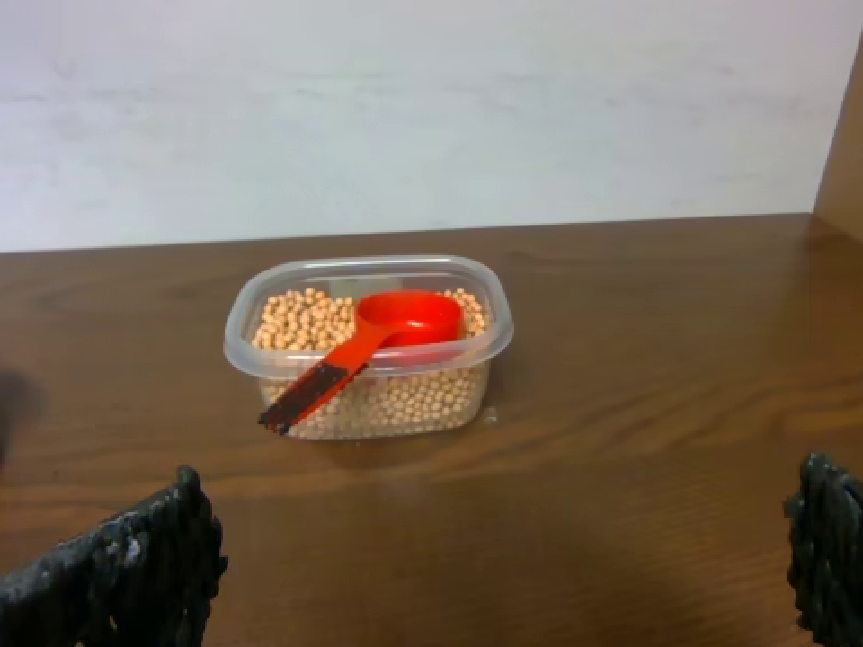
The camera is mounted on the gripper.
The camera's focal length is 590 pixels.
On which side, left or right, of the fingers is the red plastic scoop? Looks like left.
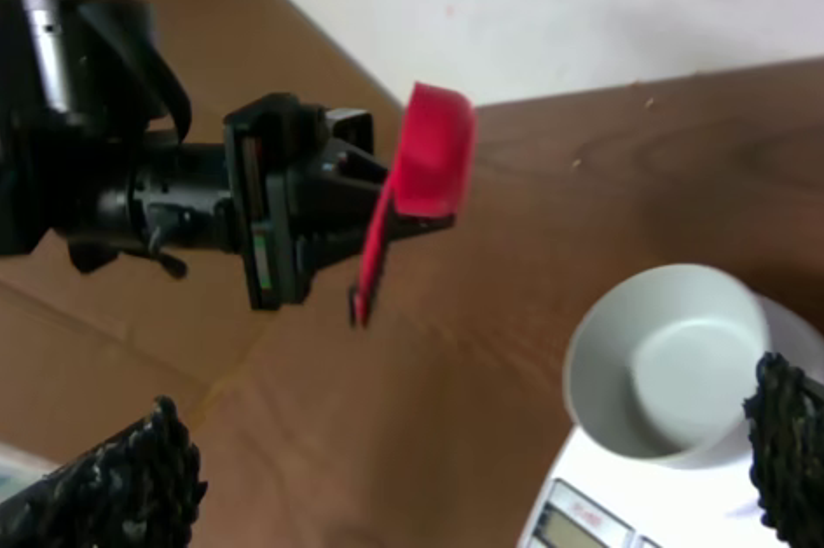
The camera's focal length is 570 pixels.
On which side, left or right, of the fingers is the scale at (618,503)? Looks like right.
